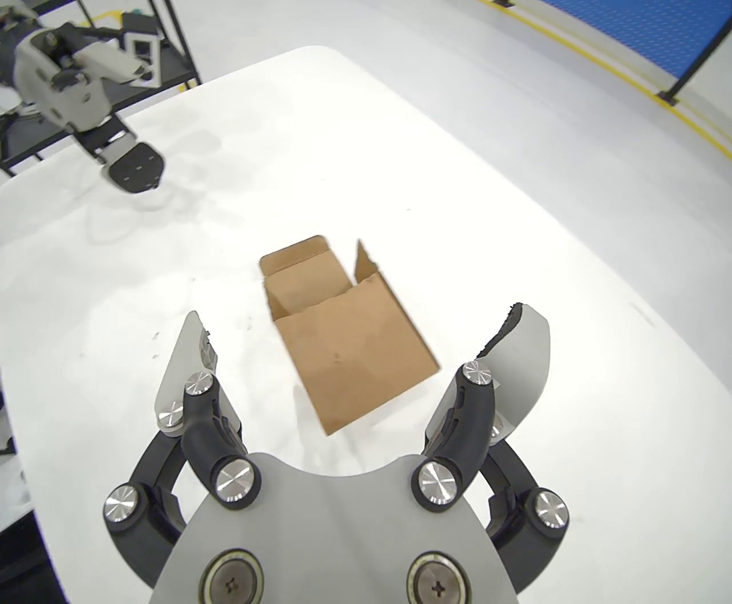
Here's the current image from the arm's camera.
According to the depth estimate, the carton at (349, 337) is 19 centimeters from the camera.
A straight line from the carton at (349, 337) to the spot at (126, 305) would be 24 centimeters long.
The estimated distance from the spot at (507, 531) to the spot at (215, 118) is 50 centimeters.
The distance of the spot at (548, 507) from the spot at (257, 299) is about 26 centimeters.
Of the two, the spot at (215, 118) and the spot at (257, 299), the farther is the spot at (215, 118).
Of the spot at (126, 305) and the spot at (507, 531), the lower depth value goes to the spot at (507, 531).
